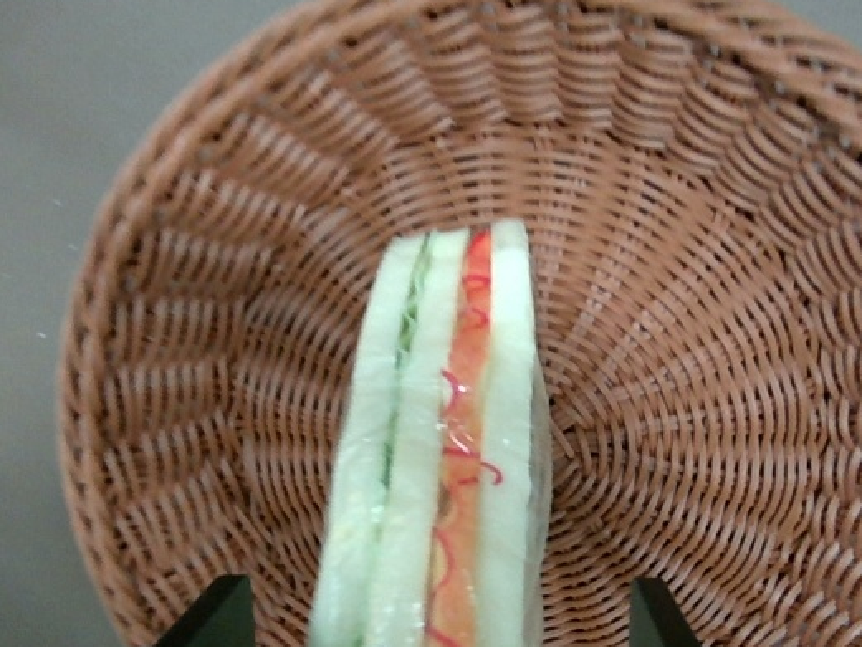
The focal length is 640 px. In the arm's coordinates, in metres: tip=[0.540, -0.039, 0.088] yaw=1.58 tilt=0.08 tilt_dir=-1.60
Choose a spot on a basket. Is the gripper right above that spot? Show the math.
Basket: pixel (755, 356)
Where the gripper would land: (446, 586)
Gap right in the picture ≈ 0.098 m
Gap up in the picture ≈ 0.050 m
Picture right, in the arm's axes = (cos(yaw), sin(yaw)) = (cos(1.58), sin(1.58)) = (-0.009, 1.000)
Picture up, in the arm's axes = (-sin(yaw), cos(yaw)) = (-1.000, -0.009)
Move = gap right × picture right + gap up × picture up = 0.098 × (-0.009, 1.000) + 0.050 × (-1.000, -0.009) = (-0.051, 0.098) m
Target = tip + move = (0.540, -0.039) + (-0.051, 0.098) = (0.489, 0.059) m
Length of the move = √((-0.051)² + 0.098²) = 0.110 m
Lined up (within 0.02 m)? 0.110 ≥ 0.02, so no
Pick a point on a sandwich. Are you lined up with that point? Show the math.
Sandwich: pixel (439, 522)
Where the gripper would land: (446, 586)
Gap right in the picture ≈ 0.000 m
Gap up in the picture ≈ 0.022 m
Picture right, in the arm's axes = (cos(yaw), sin(yaw)) = (cos(1.58), sin(1.58)) = (-0.009, 1.000)
Picture up, in the arm's axes = (-sin(yaw), cos(yaw)) = (-1.000, -0.009)
Move = gap right × picture right + gap up × picture up = 0.000 × (-0.009, 1.000) + 0.022 × (-1.000, -0.009) = (-0.022, 0.000) m
Target = tip + move = (0.540, -0.039) + (-0.022, 0.000) = (0.518, -0.039) m
Length of the move = √((-0.022)² + 0.000²) = 0.022 m
Lined up (within 0.02 m)? 0.022 ≥ 0.02, so no
